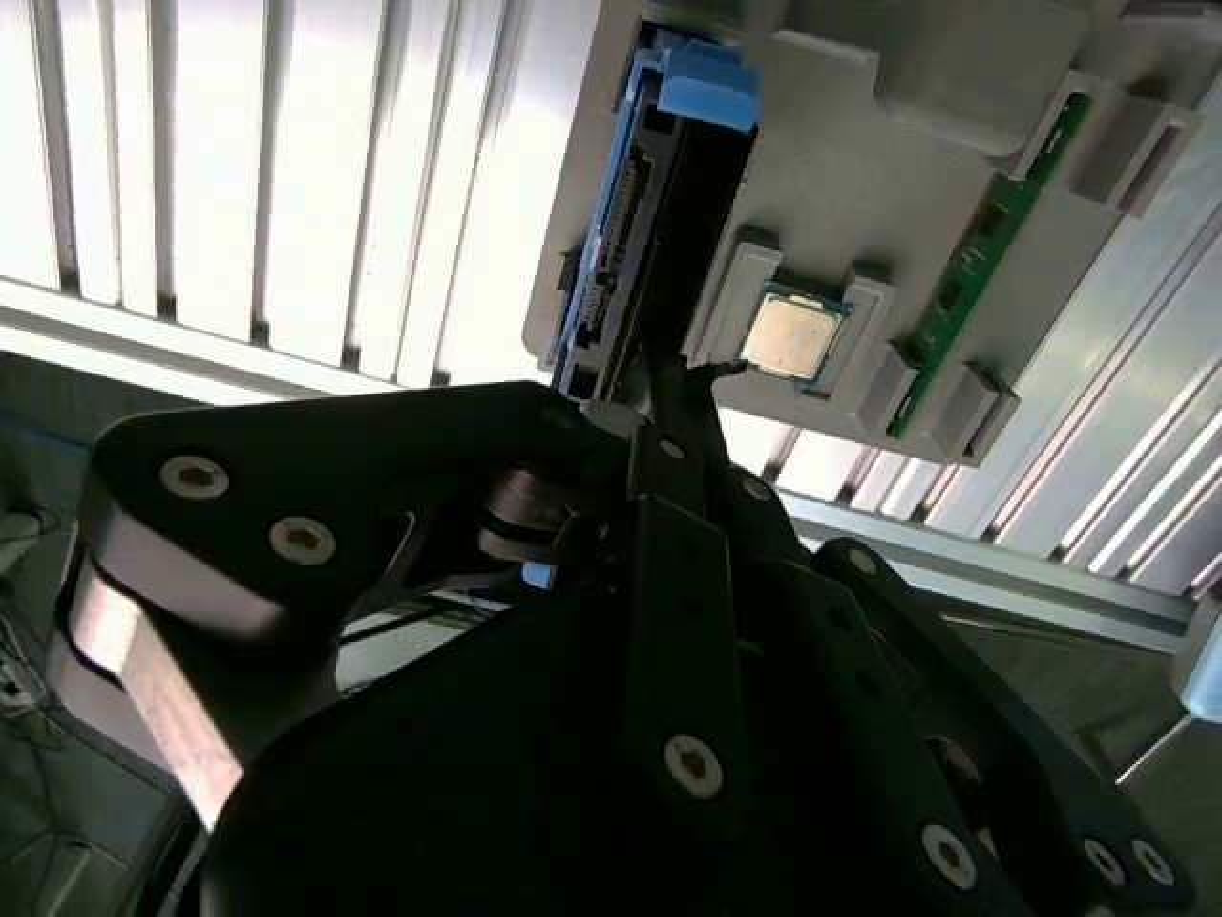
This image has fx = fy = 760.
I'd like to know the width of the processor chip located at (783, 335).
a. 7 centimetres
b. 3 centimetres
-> b
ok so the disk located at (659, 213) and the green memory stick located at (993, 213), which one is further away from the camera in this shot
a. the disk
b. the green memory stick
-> b
